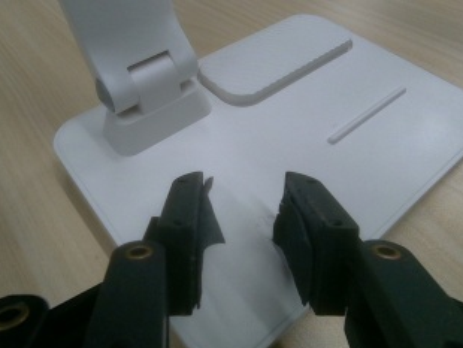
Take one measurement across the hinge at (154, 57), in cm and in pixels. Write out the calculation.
Physical span ~ 3.8 cm
Opposite edges: (95, 78), (189, 45)
Span in the image = sqrt((189 - 95)**2 + (78 - 45)**2) = 100 px
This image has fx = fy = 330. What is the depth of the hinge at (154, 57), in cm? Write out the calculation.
Distance from the camera = focal length * physical span / span in the image = 330 * 3.8 / 100 = 12.5 cm
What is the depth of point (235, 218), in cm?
11.4
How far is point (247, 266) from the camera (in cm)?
10.4
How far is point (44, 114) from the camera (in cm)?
17.5
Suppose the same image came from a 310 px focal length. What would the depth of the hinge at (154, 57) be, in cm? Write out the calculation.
Distance from the camera = focal length * physical span / span in the image = 310 * 3.8 / 100 = 11.8 cm
